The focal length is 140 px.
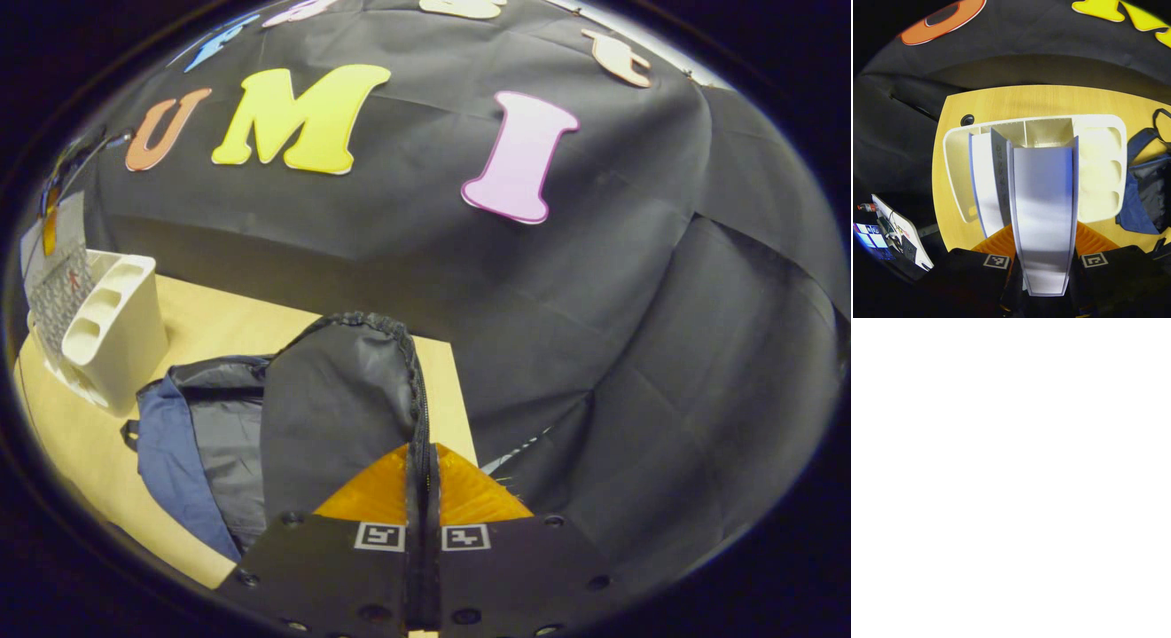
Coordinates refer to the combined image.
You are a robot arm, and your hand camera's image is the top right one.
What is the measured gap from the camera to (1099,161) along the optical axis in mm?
208

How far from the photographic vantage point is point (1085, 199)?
22.3 cm

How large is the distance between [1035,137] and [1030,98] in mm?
207

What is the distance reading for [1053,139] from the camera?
13.58 inches

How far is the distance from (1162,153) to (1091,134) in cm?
39.2

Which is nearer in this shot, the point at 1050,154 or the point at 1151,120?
the point at 1050,154

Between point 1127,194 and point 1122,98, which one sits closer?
point 1127,194

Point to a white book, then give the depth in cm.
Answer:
(1044, 207), 8.0 cm

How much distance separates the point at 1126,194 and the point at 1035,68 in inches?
20.59

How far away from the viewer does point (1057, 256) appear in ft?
0.25

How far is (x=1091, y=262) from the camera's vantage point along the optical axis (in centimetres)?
4.7

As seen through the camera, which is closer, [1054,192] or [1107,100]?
[1054,192]

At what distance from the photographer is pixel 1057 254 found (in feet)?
0.25

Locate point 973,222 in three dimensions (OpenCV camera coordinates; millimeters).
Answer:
(-145, 242, 424)

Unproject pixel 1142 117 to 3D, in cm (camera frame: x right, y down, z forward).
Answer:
(45.8, -18.1, 32.4)

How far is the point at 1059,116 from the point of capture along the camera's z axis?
0.21 m

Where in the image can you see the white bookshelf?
(1101, 168)

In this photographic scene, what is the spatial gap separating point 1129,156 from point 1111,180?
0.20 m

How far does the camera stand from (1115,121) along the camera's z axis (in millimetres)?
186
